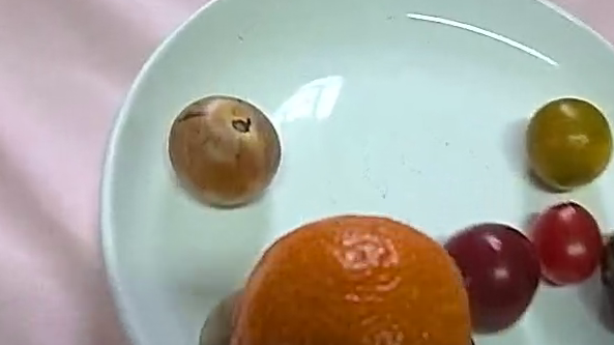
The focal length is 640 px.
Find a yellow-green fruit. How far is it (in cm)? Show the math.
Pixel: (571, 143)
Opposite edges: (562, 97), (577, 187)
Span in the image = √((577 - 562)² + (187 - 97)²) = 91 px
Actual span ≈ 3.8 cm
Depth = focal length × actual span / span in the image = 640 × 3.8 / 91 = 26.7 cm
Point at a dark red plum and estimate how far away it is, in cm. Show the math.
Pixel: (495, 278)
Opposite edges: (481, 224), (515, 323)
Span in the image = √((515 - 481)² + (323 - 224)²) = 105 px
Actual span ≈ 3.7 cm
Depth = focal length × actual span / span in the image = 640 × 3.7 / 105 = 22.6 cm
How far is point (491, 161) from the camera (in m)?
0.276
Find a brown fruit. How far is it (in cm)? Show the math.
Pixel: (226, 148)
Opposite edges: (183, 110), (264, 191)
Span in the image = √((264 - 183)² + (191 - 110)²) = 115 px
Actual span ≈ 4.1 cm
Depth = focal length × actual span / span in the image = 640 × 4.1 / 115 = 22.8 cm
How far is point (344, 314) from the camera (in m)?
0.090
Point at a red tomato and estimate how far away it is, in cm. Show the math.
Pixel: (567, 243)
Opposite edges: (557, 205), (579, 283)
Span in the image = √((579 - 557)² + (283 - 205)²) = 81 px
Actual span ≈ 3.1 cm
Depth = focal length × actual span / span in the image = 640 × 3.1 / 81 = 24.5 cm
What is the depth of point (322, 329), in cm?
8.9
